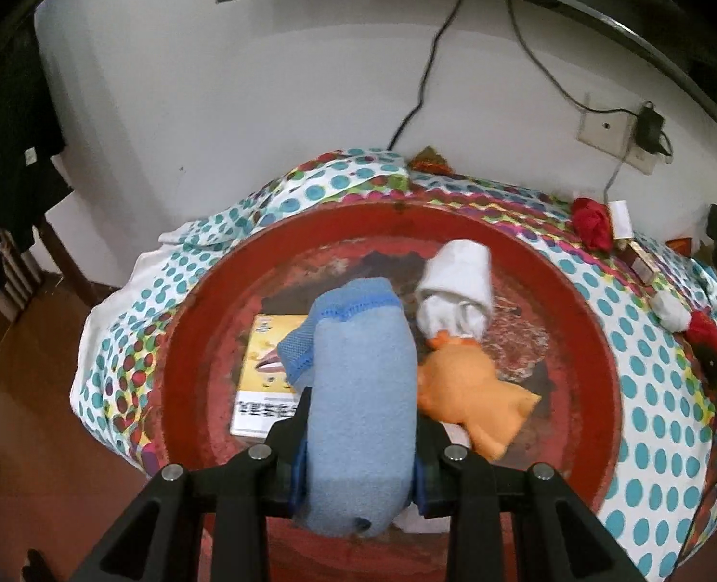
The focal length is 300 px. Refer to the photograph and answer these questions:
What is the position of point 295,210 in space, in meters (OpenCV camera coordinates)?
(-0.075, -0.096, 0.339)

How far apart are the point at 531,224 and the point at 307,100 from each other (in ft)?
1.234

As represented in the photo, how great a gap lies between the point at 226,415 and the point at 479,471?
167mm

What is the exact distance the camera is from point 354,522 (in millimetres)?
68

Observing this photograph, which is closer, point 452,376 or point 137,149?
point 452,376

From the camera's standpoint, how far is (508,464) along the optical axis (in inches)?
5.71

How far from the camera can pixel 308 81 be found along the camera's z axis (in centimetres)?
36.9

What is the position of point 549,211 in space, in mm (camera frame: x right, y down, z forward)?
(282, -124, 362)

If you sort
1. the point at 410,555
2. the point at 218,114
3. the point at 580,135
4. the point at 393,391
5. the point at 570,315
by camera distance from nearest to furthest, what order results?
the point at 393,391
the point at 410,555
the point at 570,315
the point at 580,135
the point at 218,114

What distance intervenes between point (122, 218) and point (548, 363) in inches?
40.81

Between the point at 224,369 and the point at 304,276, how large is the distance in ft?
0.355

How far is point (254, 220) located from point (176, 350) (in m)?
0.284

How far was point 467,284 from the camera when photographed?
0.190 metres

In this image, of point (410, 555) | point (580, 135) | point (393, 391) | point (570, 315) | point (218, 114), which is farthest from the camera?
point (218, 114)

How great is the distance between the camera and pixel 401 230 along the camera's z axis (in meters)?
0.291

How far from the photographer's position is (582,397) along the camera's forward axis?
16.6 centimetres

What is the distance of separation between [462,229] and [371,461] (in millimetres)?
245

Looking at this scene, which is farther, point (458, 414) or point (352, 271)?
point (352, 271)

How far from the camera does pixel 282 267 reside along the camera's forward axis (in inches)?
10.66

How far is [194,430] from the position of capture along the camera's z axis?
156mm

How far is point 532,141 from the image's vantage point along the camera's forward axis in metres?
0.350

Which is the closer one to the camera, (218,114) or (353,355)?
(353,355)

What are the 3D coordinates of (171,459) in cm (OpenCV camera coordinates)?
(-10.2, 8.8, 11.7)
